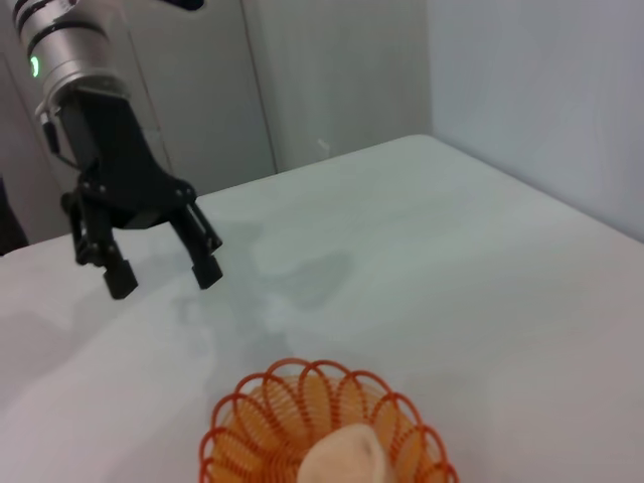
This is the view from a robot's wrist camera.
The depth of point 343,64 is 1220 mm.
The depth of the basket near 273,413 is 398 mm.
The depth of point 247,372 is 487 mm.
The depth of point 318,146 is 1495 mm.
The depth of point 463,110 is 825 mm.
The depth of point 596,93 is 601 mm.
